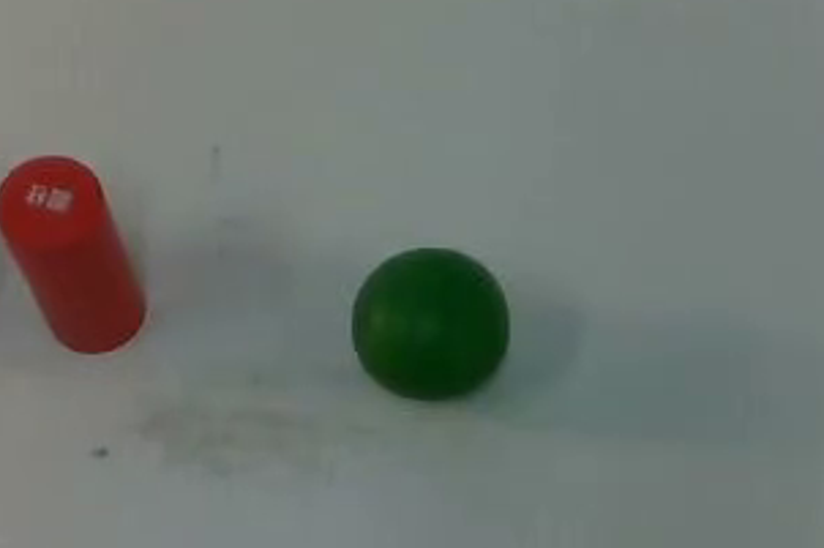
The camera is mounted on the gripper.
Q1. Could a parallel gripper set to 0.019 m close around the green ball? Write 1 for yes and 0 for no.
A1. 0

Q2. what is distance of the green ball to the camera
Roughly is fine.
A2. 0.45 m

